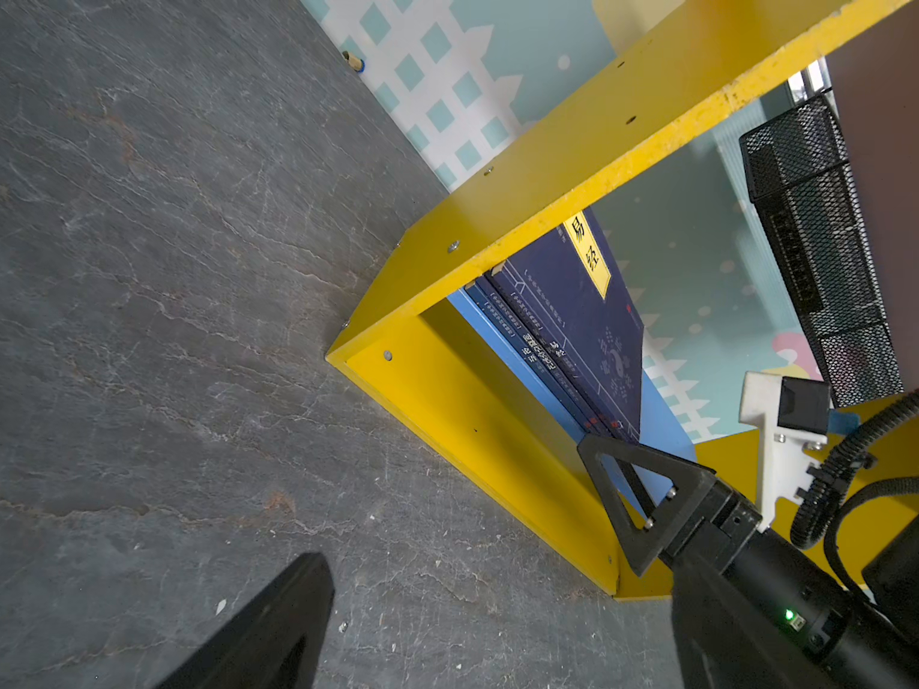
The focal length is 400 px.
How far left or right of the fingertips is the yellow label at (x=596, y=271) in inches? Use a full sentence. Relative to the jaws, the side-to-side position of the yellow label at (x=596, y=271) is 3.4 inches right.
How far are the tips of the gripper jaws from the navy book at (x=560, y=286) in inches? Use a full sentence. The gap between the jaw tips and the navy book at (x=560, y=286) is about 8.6 inches.
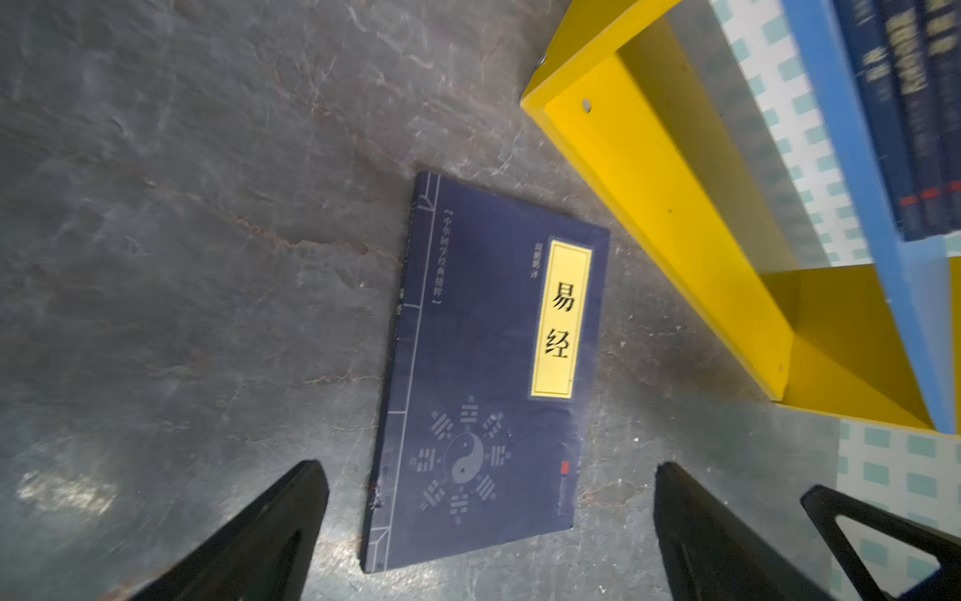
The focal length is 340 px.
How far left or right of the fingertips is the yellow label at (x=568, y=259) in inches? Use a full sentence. Relative to the jaws, the side-to-side position of the yellow label at (x=568, y=259) is 2.2 inches right.
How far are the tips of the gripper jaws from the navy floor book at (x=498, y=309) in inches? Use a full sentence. The gap between the jaw tips and the navy floor book at (x=498, y=309) is about 4.4 inches.
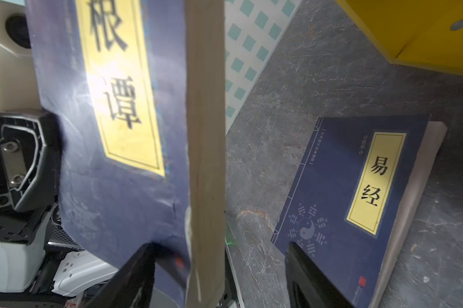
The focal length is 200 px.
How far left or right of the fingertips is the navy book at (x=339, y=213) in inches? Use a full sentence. Relative to the jaws, the side-to-side position of the navy book at (x=339, y=213) is 5.4 inches right.
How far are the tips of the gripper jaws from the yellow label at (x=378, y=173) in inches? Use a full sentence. The gap between the jaw tips and the yellow label at (x=378, y=173) is about 7.5 inches.
